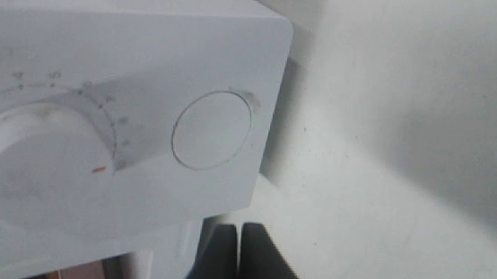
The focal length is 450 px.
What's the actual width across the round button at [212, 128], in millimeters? 36 mm
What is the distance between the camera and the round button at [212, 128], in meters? 0.177 m
